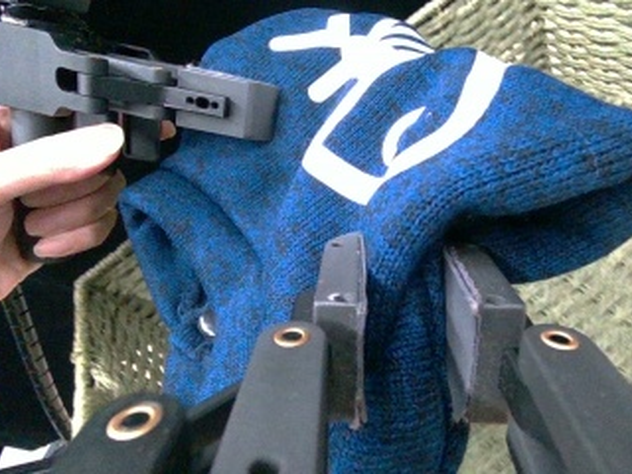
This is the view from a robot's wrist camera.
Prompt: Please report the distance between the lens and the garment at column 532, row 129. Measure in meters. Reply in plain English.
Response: Roughly 0.081 metres.

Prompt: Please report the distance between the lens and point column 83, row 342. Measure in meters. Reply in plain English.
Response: Roughly 0.242 metres.

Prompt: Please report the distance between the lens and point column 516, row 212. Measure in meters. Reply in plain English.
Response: Roughly 0.081 metres.

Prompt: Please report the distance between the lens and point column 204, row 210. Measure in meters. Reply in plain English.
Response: Roughly 0.196 metres.

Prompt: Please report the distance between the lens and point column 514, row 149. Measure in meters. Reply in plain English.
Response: Roughly 0.078 metres.

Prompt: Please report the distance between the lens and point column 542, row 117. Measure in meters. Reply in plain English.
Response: Roughly 0.083 metres.

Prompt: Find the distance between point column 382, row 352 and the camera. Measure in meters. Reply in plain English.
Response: Somewhere near 0.085 metres.

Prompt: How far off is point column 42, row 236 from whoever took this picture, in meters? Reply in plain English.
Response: Around 0.225 metres.

